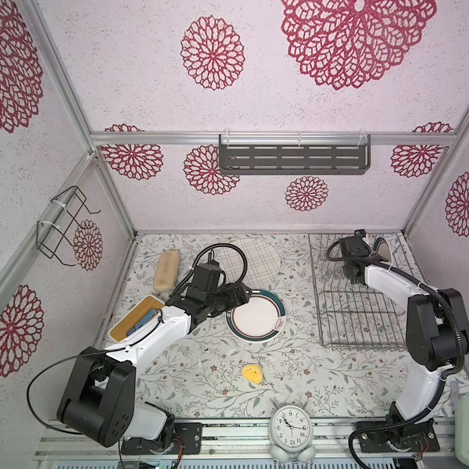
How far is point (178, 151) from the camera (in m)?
0.993
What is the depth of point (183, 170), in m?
1.053
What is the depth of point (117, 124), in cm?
91.6
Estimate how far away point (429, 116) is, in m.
0.912
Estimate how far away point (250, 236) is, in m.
1.233
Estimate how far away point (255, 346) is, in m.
0.921
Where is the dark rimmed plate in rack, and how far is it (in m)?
(381, 244), 1.048 m
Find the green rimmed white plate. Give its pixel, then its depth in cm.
(253, 331), 93.6 cm
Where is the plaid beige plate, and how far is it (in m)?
(263, 264), 1.123 m
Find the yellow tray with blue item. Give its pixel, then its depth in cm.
(149, 304), 95.1 cm
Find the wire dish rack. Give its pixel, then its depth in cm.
(351, 315), 97.8 cm
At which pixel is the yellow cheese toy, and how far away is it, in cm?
(253, 372), 84.4 cm
